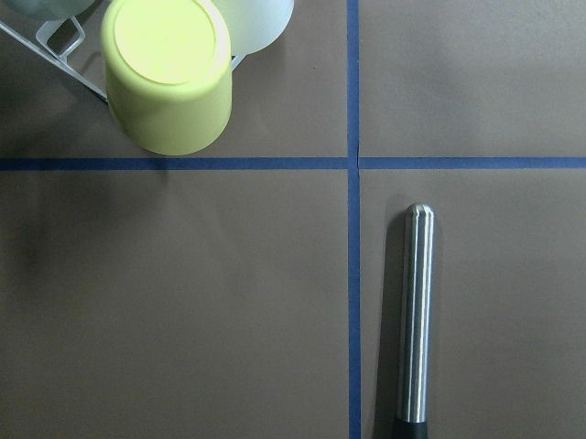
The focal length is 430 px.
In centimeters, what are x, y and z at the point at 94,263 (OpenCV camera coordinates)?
(-15.8, 3.3, 33.8)

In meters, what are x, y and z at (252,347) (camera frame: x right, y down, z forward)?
(-0.034, 0.102, 0.346)

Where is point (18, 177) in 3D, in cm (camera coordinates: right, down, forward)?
(-21.7, -3.5, 33.5)

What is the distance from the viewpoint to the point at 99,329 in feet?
1.112

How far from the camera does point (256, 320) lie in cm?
34.6

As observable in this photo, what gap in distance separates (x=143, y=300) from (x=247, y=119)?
0.168m

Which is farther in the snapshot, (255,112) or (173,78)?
(255,112)

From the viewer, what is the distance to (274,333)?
1.137 feet

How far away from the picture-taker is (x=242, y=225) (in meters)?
0.344

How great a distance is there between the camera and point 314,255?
1.141 feet

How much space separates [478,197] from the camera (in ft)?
1.162

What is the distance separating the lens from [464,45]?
1.152ft

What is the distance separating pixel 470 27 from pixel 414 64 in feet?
0.185

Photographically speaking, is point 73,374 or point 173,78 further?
point 73,374

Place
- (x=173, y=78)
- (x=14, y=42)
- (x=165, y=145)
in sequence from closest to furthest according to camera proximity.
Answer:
(x=173, y=78) → (x=165, y=145) → (x=14, y=42)

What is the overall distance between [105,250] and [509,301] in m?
0.334

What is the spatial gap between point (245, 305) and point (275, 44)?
0.212 m

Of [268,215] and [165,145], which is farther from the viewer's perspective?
[268,215]

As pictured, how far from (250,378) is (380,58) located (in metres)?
0.282

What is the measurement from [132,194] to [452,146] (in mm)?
264

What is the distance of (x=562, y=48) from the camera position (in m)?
0.355

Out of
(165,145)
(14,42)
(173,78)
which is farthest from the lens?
(14,42)

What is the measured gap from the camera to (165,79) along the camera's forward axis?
0.187 metres
